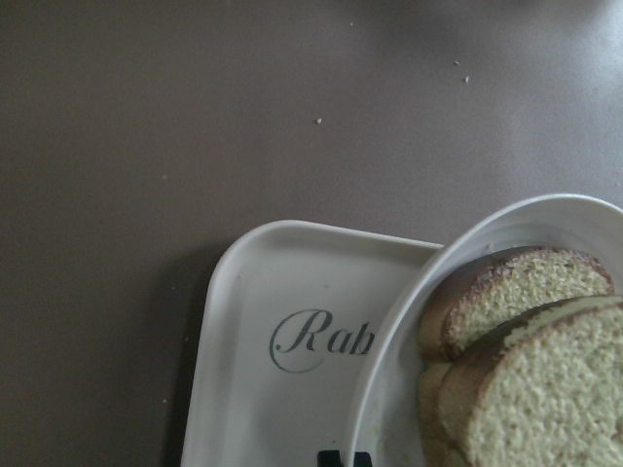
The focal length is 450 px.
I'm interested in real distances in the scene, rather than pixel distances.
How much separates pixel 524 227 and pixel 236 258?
0.13 m

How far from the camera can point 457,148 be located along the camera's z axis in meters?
0.28

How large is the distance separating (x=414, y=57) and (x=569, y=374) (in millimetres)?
199

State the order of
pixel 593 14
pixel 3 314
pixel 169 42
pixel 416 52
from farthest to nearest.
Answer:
pixel 593 14
pixel 416 52
pixel 169 42
pixel 3 314

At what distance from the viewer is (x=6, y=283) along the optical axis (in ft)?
0.62

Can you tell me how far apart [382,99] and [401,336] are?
0.15 metres

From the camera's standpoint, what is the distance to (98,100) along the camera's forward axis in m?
0.21

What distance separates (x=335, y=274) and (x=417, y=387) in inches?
2.80

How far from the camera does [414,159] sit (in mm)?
264

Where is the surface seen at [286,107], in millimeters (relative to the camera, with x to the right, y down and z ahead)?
(-14, -69, 243)

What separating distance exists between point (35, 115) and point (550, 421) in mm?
242

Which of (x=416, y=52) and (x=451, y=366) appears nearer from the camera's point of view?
(x=451, y=366)

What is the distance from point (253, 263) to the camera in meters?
0.22

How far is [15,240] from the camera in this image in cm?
19.2

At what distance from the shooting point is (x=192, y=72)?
0.23 meters

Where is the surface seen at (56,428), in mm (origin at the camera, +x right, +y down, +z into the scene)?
(-105, 79, 186)

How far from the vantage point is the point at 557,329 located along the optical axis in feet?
0.52

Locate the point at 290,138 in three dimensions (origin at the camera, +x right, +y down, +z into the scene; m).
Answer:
(-0.011, -0.052, 0.241)

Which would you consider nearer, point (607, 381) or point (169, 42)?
point (607, 381)

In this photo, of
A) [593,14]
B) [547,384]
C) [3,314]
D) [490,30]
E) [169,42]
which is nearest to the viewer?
[547,384]

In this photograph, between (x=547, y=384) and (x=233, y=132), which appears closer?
(x=547, y=384)

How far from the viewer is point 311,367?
21.9 cm

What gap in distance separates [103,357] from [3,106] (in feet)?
0.39
